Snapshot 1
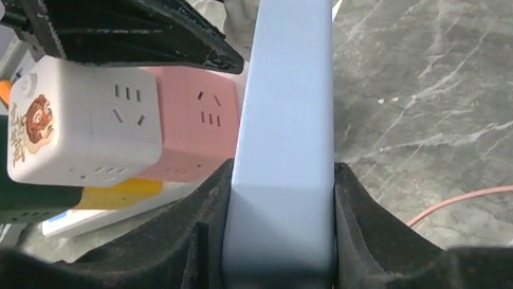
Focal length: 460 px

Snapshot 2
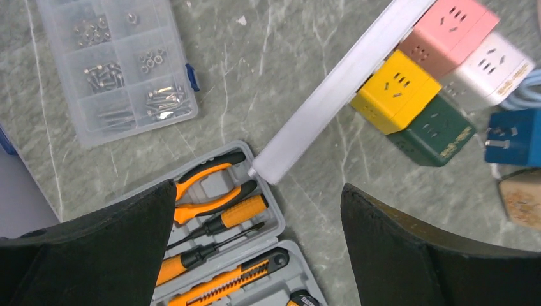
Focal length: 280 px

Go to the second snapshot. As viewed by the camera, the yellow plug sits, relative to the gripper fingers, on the right.
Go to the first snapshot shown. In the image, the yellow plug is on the left.
